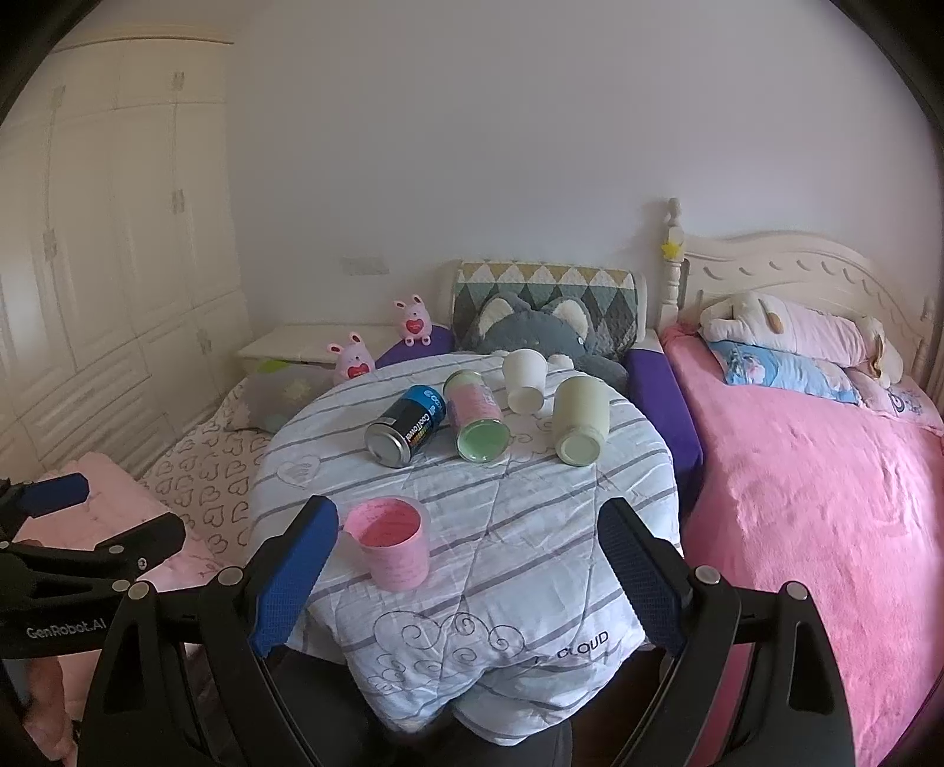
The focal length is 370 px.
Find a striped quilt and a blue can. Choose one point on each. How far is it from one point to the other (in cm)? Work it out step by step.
Striped quilt: pixel (519, 624), depth ~ 25.5 cm
Blue can: pixel (395, 438), depth ~ 41.1 cm
Difference in the image plane ~ 18.7 cm
Depth difference = 41.1 - 25.5 = 15.6 cm
Total distance = sqrt(difference in the image plane**2 + depth difference**2) = sqrt(18.7**2 + 15.6**2) = 24.4 cm
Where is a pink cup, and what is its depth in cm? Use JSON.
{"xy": [388, 531], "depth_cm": 30.2}
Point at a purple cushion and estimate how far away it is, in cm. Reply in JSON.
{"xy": [441, 342], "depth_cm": 122.5}
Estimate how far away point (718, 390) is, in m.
0.832
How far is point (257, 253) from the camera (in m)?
1.740
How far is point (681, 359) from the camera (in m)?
1.019
